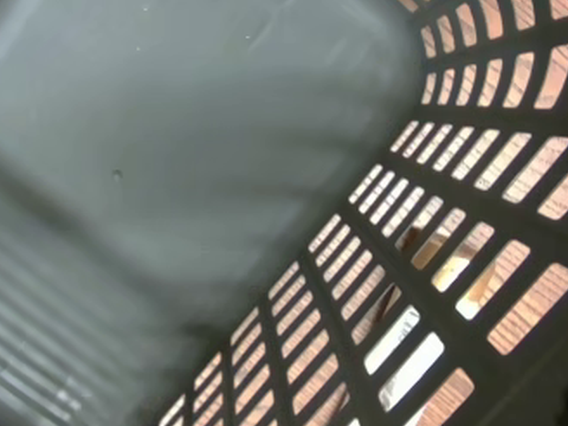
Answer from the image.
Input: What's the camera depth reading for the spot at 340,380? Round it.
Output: ~0.20 m
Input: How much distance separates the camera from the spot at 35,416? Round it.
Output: ~0.36 m
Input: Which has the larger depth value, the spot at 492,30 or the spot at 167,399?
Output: the spot at 167,399
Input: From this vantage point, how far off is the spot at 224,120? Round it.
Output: ~0.34 m
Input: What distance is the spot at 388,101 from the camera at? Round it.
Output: ~0.34 m
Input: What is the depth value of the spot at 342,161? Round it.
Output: ~0.35 m
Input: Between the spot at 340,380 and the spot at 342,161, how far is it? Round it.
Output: ~0.17 m
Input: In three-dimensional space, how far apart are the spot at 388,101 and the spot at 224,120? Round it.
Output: ~0.10 m
